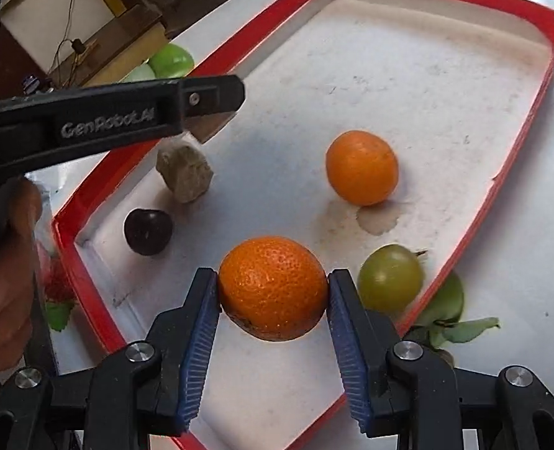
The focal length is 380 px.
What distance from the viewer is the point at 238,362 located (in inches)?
6.62

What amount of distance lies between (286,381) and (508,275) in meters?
0.105

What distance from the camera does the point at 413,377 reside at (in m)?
0.073

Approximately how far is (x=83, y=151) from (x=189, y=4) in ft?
4.536

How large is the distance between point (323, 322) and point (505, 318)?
0.079 meters

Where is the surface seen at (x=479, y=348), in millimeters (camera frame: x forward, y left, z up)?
(134, -81, -52)

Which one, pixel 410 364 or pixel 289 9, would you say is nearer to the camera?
pixel 410 364

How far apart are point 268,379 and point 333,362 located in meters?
0.030

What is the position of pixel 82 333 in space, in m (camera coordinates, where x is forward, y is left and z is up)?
(0.196, 0.112, -0.066)

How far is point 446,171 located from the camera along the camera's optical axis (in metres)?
0.176

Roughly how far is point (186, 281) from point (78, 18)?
205.5 cm

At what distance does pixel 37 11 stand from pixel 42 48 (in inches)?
8.23

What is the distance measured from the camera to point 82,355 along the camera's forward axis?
0.188 metres

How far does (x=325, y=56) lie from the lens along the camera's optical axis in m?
0.250

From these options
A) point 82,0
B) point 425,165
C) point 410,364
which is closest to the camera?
point 410,364

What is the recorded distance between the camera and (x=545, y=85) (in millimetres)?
144

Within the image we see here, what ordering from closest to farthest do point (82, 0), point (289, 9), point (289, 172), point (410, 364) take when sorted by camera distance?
point (410, 364) < point (289, 172) < point (289, 9) < point (82, 0)

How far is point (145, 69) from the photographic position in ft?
0.997

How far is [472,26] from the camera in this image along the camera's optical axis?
0.215 m

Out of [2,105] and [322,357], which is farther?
[322,357]

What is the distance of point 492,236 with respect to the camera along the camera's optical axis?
154 mm

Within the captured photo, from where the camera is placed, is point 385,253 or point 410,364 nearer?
point 410,364

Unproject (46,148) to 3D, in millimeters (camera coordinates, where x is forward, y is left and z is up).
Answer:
(90, 63, 20)
